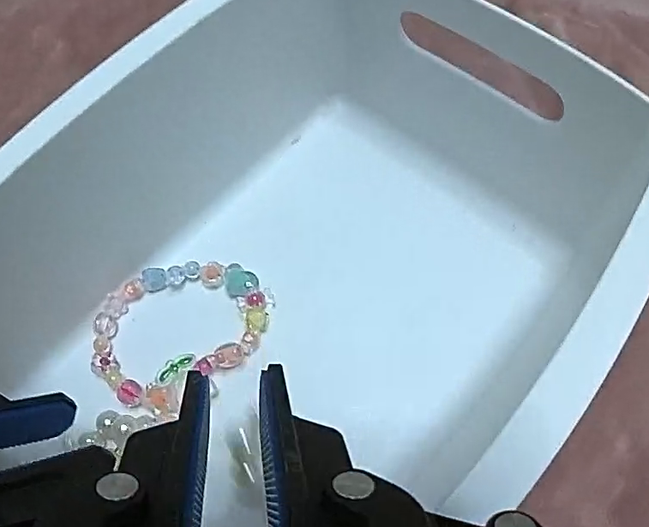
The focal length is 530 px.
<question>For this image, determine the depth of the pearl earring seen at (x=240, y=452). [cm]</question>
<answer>20.0</answer>
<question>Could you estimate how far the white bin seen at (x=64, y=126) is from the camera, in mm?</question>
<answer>154</answer>
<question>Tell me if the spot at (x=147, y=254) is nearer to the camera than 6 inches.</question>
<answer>No</answer>
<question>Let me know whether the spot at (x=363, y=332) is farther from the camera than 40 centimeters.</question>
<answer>No</answer>
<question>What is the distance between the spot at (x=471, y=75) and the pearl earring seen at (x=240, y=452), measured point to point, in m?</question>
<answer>0.181</answer>
